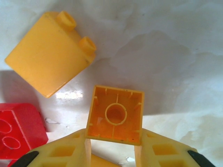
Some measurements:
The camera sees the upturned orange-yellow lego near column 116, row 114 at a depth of 9.2 cm.
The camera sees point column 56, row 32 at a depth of 6.6 cm.
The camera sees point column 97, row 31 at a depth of 7.9 cm.
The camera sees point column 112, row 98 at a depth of 9.1 cm.
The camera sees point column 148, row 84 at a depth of 9.2 cm.
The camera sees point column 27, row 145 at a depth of 9.2 cm.
